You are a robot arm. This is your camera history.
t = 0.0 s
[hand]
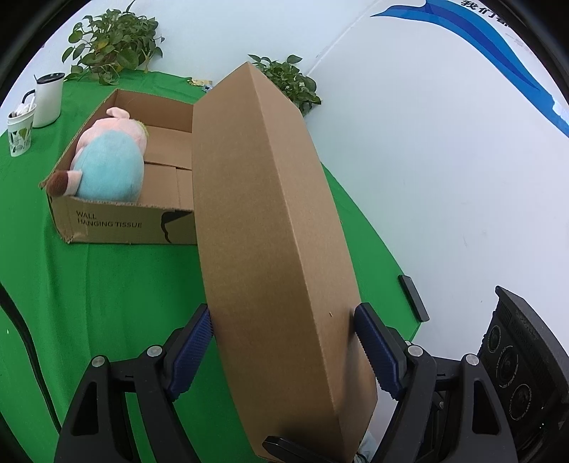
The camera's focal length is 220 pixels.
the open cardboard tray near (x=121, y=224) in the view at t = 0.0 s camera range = 181 mm
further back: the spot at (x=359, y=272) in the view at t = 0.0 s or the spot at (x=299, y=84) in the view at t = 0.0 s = the spot at (x=299, y=84) in the view at t = 0.0 s
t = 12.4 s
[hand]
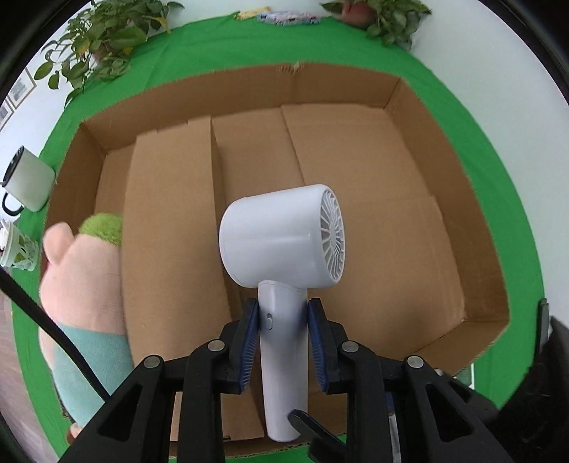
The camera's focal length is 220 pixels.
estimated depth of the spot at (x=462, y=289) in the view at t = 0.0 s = 534 mm
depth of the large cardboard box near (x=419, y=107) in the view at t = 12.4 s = 195 mm
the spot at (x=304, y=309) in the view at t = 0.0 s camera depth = 84 mm
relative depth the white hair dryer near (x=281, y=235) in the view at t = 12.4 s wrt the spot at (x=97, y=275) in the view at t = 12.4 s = -21 mm
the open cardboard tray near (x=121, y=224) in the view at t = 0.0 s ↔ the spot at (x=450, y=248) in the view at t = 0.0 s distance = 822 mm
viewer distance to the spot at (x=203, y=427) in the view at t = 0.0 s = 142 mm
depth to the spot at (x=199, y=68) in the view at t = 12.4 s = 306 mm
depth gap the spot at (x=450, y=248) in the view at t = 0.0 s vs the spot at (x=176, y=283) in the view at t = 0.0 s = 348 mm
